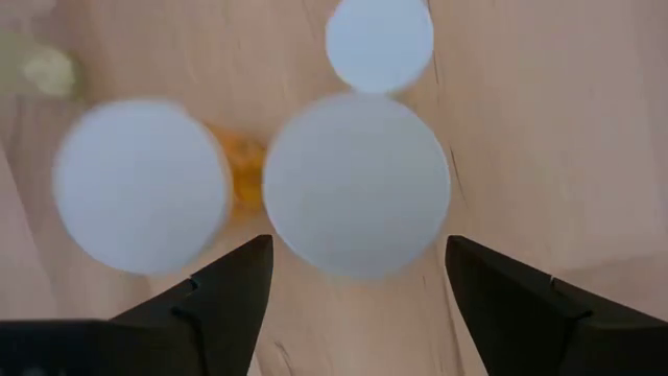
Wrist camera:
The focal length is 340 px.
For this image, determine the depth of the white cap at x=356, y=188. Roughly is fine.
=> 8 cm
sideways + vertical offset from gripper axis to the white cap at x=356, y=188
Roughly is fine.
=> 1 cm to the left and 3 cm up
